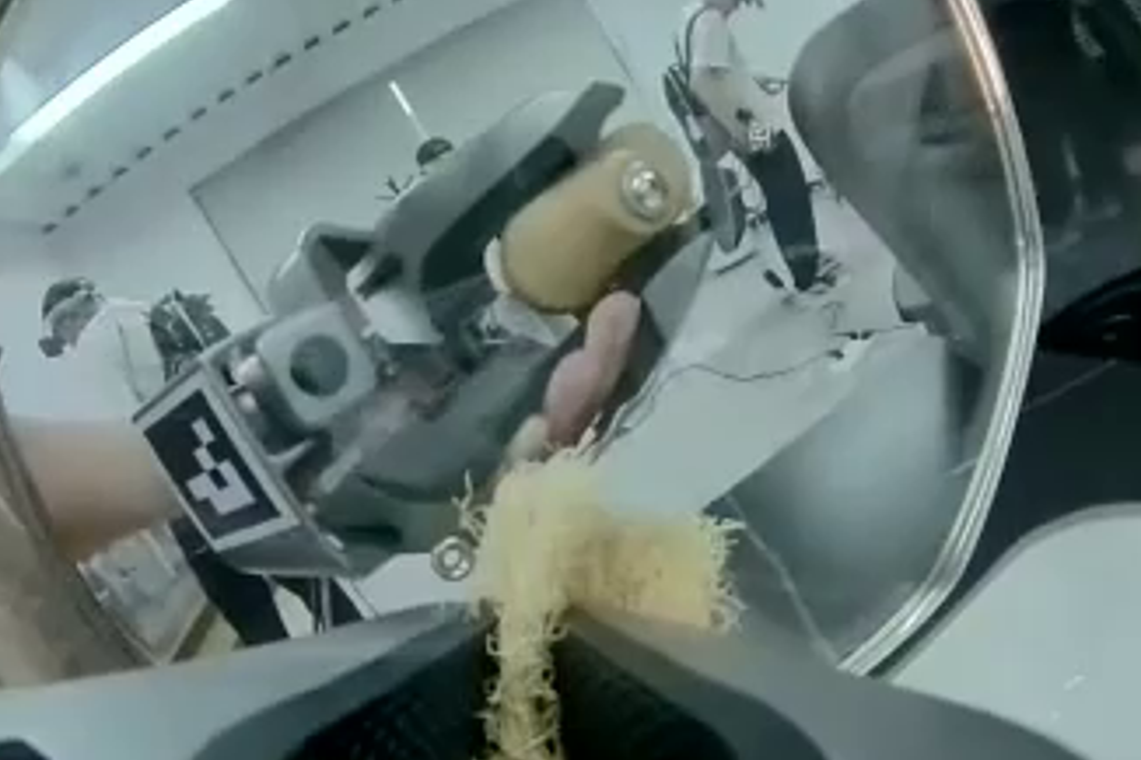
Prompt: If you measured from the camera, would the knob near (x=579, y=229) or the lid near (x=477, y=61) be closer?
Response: knob

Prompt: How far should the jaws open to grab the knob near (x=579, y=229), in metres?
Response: 0.029

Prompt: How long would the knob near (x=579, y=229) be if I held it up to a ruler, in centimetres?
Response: 6.3

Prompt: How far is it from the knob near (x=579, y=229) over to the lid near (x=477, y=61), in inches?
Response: 172.3

